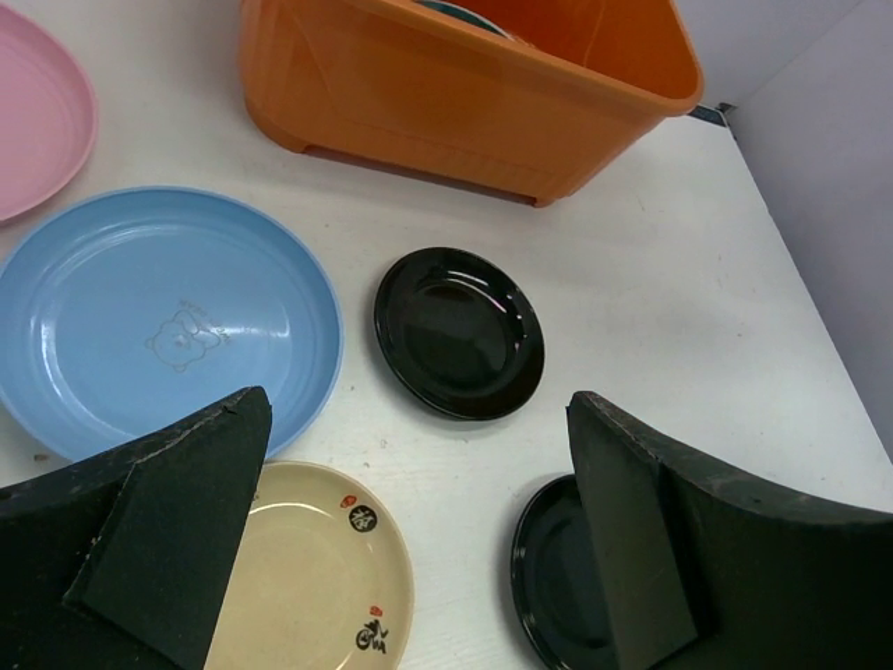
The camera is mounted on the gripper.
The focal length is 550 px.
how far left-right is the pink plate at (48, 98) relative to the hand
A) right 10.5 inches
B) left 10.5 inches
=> B
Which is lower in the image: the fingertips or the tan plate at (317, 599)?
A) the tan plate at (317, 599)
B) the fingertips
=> A
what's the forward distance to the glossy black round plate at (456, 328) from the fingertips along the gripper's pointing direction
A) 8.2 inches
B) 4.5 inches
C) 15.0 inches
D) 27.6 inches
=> A
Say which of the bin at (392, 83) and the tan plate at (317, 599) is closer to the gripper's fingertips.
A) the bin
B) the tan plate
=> B
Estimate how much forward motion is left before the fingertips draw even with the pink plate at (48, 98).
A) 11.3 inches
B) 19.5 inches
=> A
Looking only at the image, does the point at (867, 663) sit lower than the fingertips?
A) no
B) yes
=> B
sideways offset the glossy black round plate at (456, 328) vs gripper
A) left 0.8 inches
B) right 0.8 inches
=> B
